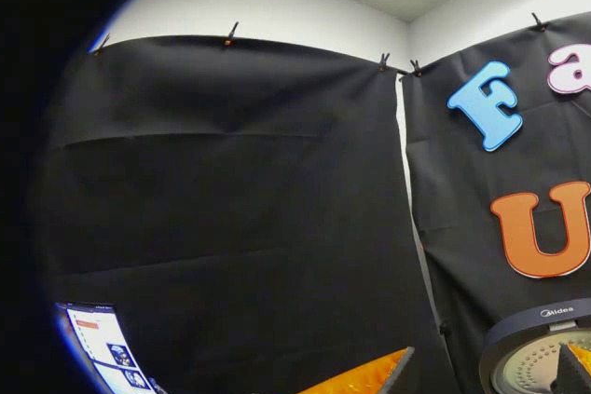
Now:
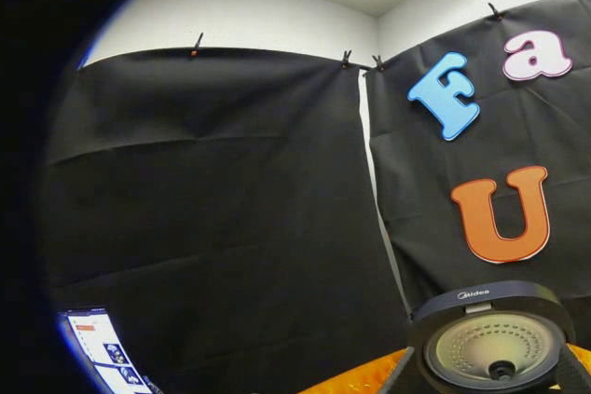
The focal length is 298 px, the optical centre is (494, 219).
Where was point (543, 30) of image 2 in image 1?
[588, 43]
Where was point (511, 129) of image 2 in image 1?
[554, 142]
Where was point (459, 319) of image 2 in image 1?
[539, 336]
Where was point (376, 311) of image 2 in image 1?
[405, 322]
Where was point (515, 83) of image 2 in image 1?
[560, 96]
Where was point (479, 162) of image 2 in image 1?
[521, 175]
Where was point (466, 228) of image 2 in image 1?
[505, 241]
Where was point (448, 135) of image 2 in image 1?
[489, 146]
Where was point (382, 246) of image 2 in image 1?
[415, 256]
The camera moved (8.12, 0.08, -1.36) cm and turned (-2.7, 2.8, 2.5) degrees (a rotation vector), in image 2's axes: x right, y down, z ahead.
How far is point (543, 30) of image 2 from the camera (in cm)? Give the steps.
In image 1: (588, 43)
Lens distortion: too large to triangulate
Depth ≈ 83.2 cm
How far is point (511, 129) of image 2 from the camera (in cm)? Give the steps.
In image 1: (554, 142)
Lens distortion: too large to triangulate
Depth ≈ 89.9 cm
